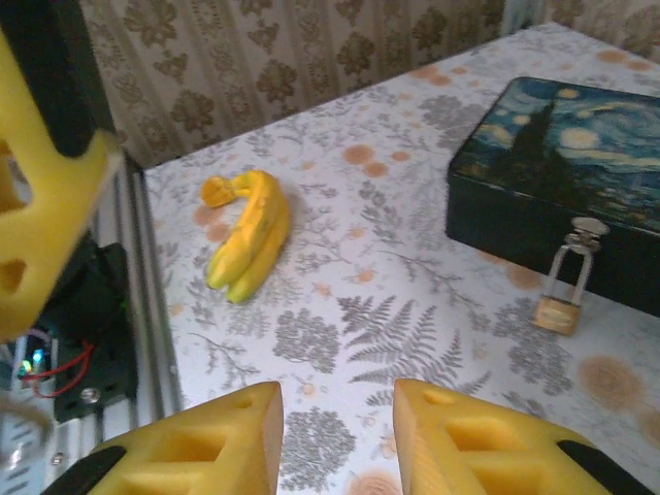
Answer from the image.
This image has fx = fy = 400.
Q: closer one? the Starry Night tin box located at x=557, y=155 / the table located at x=340, y=259
A: the Starry Night tin box B: the table
A: A
Q: From where this photo was taken, how far away is the surface at x=553, y=83?
A: 9 cm B: 20 cm C: 41 cm
A: C
Q: How far is the table located at x=340, y=259 away from the latch located at x=588, y=232?
A: 74 cm B: 136 cm C: 40 cm D: 22 cm
A: D
